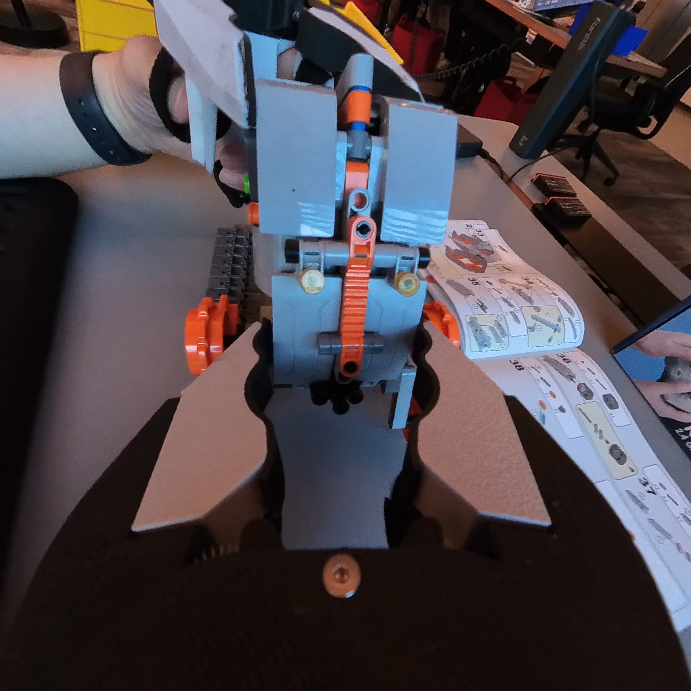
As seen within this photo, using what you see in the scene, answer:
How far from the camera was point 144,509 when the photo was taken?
0.063m

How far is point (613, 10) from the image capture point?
406 millimetres

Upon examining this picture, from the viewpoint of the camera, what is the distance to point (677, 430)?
0.259 m

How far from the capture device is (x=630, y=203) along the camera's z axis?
2.488 meters

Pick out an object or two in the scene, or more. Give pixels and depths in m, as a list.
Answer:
- booklet [547,359]: 0.274 m
- grey table [127,296]: 0.227 m

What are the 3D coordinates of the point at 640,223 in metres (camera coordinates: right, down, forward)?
(2.114, -0.871, 2.323)

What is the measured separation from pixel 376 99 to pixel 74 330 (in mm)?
216

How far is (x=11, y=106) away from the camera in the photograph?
200 mm

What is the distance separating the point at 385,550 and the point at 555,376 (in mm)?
266

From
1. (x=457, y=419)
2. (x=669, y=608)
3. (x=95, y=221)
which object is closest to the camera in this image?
(x=457, y=419)

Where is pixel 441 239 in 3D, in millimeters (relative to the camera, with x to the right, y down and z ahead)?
(34, -37, 114)

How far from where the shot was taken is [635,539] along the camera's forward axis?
0.204 meters

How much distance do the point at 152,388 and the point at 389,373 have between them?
0.145m

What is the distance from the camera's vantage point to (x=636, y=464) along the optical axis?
236 millimetres

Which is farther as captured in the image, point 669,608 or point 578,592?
point 669,608

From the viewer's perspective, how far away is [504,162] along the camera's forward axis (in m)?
0.519

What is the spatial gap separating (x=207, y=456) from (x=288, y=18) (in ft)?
0.677

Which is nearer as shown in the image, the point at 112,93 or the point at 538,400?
the point at 112,93
